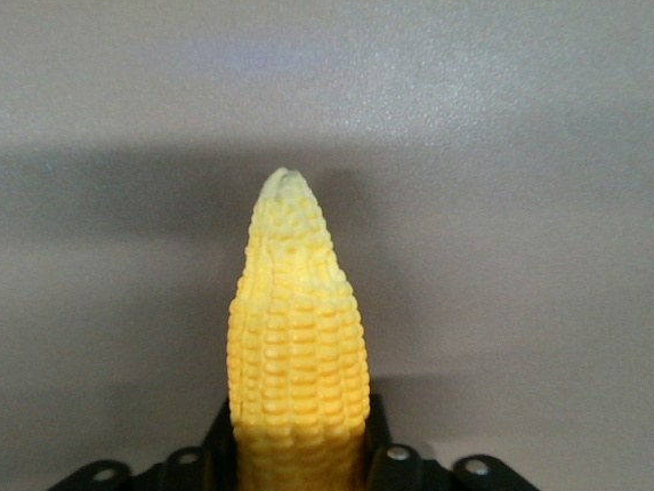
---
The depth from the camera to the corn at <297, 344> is 116 millimeters.
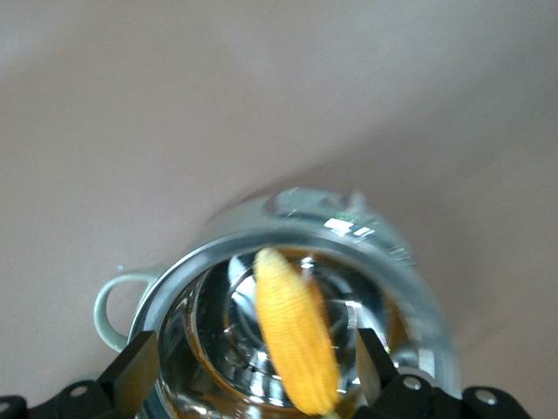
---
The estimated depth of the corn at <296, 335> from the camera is 264 millimeters.
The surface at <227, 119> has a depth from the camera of 337 millimeters.
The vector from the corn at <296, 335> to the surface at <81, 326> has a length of 289 millimeters.
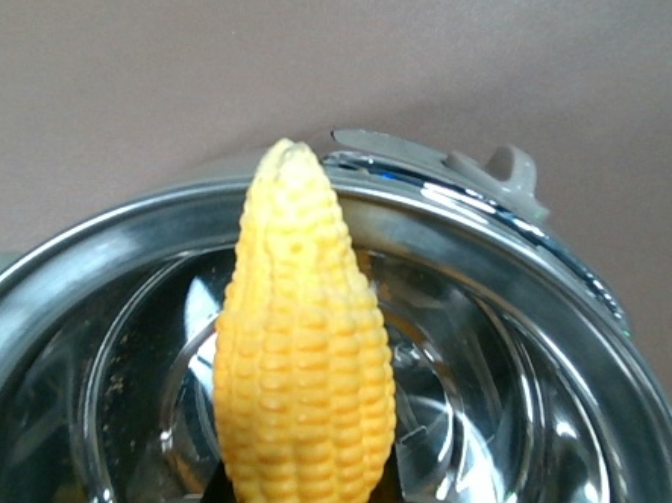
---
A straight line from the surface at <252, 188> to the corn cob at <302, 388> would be 45 millimeters long.
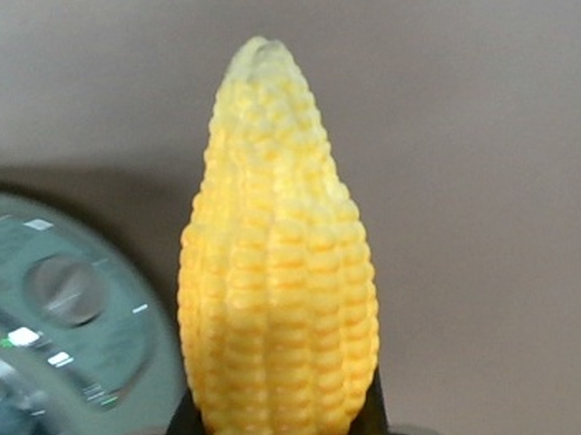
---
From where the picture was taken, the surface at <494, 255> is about 388 millimeters away.
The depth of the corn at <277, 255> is 121 millimeters.
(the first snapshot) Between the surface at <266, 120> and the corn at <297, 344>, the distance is 68 millimeters.
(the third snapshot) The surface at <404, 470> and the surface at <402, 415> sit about 20 millimeters from each other.
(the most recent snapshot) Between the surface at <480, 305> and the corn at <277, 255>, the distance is 313 millimeters.
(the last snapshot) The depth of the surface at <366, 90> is 353 millimeters.
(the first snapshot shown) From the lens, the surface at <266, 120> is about 136 millimeters away.
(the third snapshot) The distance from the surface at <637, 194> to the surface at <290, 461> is 223 millimeters.
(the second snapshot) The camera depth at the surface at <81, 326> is 400 millimeters.
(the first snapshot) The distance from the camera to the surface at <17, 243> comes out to 144 millimeters.
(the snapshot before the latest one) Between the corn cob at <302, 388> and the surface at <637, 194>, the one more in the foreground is the corn cob at <302, 388>.
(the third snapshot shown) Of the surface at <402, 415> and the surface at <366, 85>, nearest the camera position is the surface at <402, 415>.
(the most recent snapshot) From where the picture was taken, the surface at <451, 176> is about 369 millimeters away.
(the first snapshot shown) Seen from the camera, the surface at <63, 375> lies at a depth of 155 millimeters.
